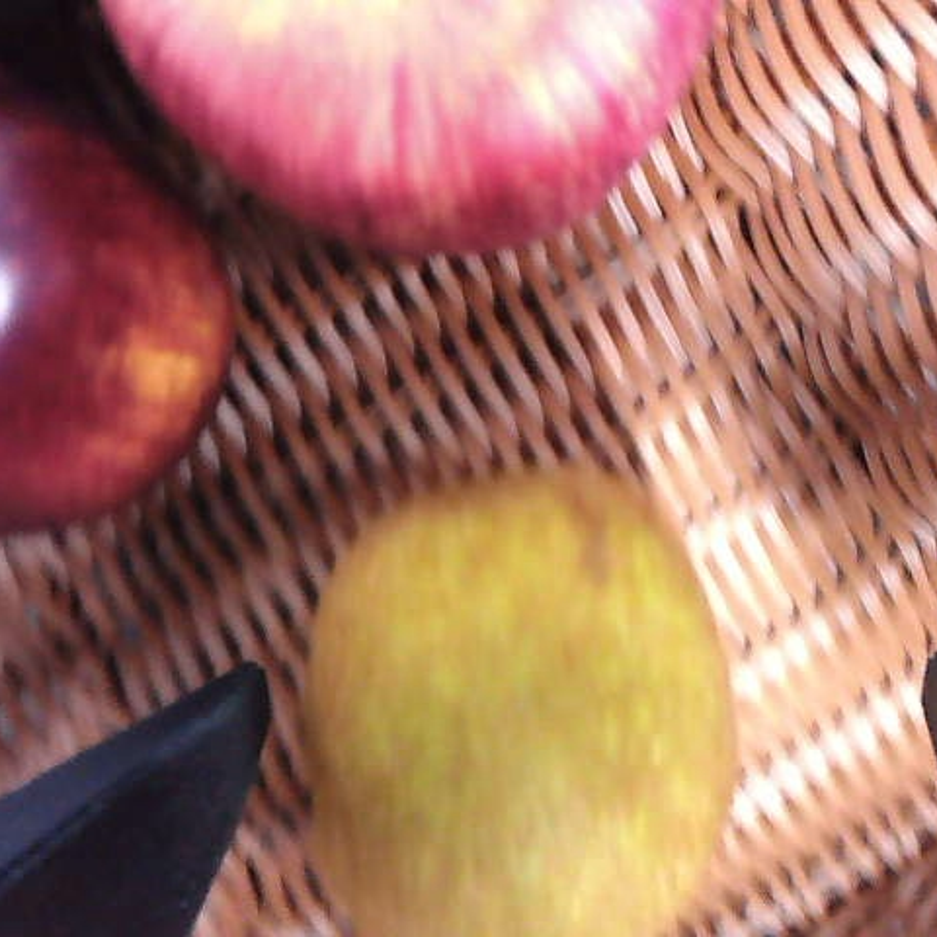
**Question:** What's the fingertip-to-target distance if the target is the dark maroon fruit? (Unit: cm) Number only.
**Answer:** 7.9

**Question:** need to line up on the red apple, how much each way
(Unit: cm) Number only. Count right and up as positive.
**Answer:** [-1.9, +7.4]

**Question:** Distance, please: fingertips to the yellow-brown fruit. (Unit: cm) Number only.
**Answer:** 1.7

